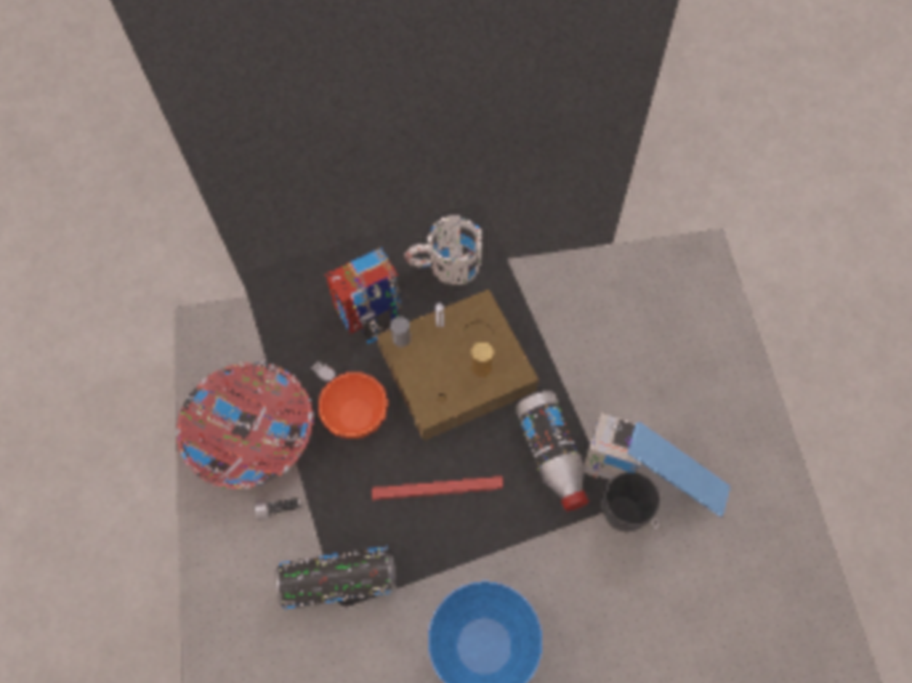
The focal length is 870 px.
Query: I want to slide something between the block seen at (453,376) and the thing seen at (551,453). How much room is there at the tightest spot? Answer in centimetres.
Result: 1.9cm
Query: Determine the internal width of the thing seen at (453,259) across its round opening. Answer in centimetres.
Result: 6.7cm
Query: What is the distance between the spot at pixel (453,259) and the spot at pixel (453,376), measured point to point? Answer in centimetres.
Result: 20.0cm
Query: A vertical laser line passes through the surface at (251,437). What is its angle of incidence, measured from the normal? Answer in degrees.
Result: 0 degrees
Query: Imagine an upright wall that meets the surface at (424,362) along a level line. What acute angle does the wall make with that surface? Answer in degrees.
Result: 90 degrees
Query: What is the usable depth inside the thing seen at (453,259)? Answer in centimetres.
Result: 6.3cm
